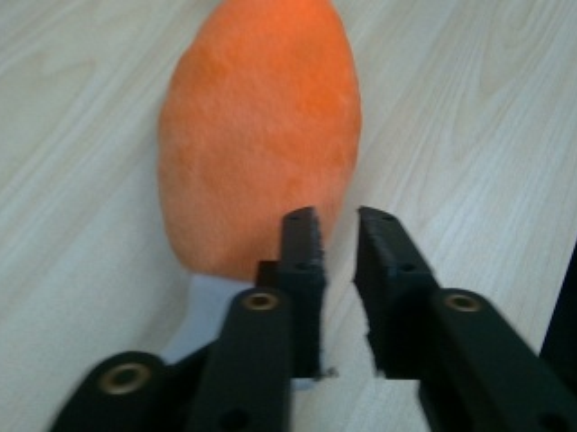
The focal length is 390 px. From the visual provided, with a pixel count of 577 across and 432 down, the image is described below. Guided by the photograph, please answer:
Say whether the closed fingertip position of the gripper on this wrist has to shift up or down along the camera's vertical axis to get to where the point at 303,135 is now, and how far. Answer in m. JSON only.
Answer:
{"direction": "up", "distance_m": 0.034}

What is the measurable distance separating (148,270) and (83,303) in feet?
0.087

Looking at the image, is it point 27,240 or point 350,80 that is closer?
point 350,80

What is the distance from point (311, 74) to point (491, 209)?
110mm

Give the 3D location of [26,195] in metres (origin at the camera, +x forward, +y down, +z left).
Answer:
(0.164, -0.009, 0.108)

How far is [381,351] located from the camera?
0.080 meters

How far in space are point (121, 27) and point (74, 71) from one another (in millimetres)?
31

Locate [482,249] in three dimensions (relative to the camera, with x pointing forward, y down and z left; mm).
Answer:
(174, 15, -88)

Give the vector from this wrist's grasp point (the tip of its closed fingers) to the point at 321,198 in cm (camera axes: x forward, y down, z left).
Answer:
(0.8, -1.3, 0.4)

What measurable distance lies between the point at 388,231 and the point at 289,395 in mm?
50

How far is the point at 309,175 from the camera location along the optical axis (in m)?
0.130

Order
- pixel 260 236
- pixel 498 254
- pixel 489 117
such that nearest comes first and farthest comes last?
pixel 260 236 → pixel 498 254 → pixel 489 117

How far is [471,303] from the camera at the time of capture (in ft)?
0.227

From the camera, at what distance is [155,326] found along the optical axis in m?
0.153

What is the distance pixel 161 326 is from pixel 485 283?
0.454 feet

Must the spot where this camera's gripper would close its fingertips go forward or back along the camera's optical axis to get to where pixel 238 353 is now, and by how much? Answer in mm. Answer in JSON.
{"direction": "back", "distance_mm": 54}

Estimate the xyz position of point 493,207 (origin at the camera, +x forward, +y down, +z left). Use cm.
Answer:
(18.1, -0.4, -9.7)

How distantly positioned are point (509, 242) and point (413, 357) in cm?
12.6

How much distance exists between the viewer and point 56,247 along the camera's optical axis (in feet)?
0.521

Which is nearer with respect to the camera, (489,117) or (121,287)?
(121,287)

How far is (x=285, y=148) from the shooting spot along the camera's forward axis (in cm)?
12.8

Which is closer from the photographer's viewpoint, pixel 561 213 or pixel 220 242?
pixel 220 242

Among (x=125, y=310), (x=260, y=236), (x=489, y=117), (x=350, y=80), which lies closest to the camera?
(x=260, y=236)

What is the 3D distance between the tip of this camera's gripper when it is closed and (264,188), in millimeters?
30

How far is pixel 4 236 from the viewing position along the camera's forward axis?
0.158 m

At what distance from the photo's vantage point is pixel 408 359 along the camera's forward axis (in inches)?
3.10

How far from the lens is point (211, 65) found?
133mm
